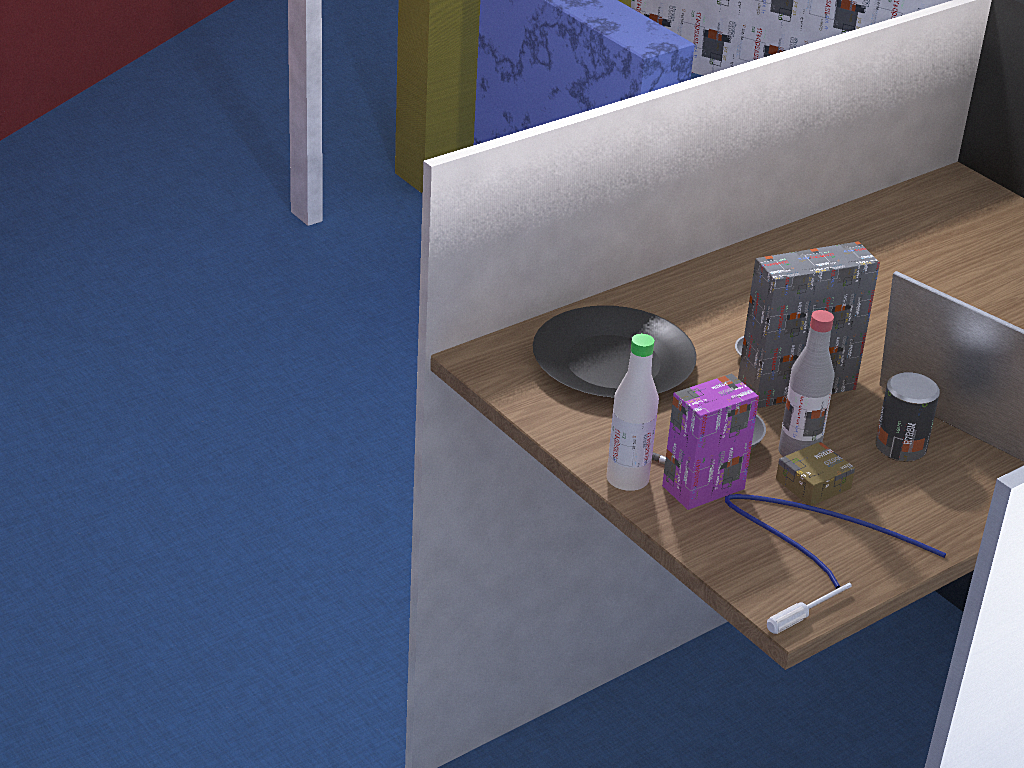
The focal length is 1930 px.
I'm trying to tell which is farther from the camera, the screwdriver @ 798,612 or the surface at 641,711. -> Between the screwdriver @ 798,612 and the surface at 641,711, the one lying at greater depth is the surface at 641,711.
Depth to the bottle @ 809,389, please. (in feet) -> The depth of the bottle @ 809,389 is 8.7 feet.
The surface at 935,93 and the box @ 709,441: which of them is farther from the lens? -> As for the surface at 935,93 and the box @ 709,441, the farther away is the surface at 935,93.
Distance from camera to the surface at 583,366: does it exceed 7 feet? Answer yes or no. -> yes
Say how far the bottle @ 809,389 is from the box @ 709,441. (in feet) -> Going straight from the bottle @ 809,389 to the box @ 709,441 covers 0.6 feet.
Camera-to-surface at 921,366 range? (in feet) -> Seen from the camera, the surface at 921,366 lies at a depth of 9.2 feet.
